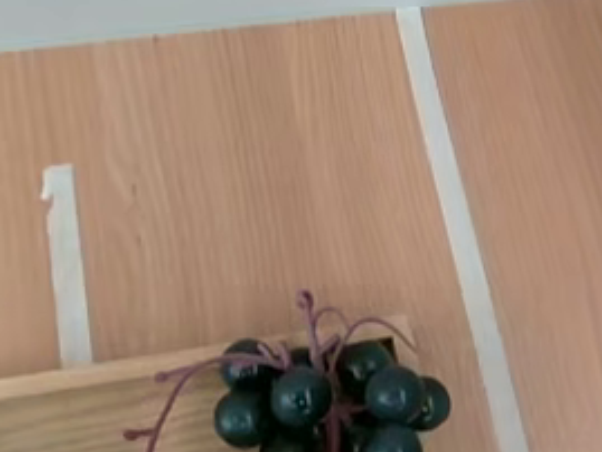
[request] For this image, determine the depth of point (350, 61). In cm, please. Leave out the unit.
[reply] 40.5
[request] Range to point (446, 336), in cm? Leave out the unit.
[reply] 35.9
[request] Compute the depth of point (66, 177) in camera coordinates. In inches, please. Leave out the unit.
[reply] 15.2
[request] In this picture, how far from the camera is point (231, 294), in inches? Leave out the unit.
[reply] 14.5
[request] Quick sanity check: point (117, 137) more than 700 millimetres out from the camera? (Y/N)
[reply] N
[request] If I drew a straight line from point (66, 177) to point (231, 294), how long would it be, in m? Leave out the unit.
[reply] 0.087
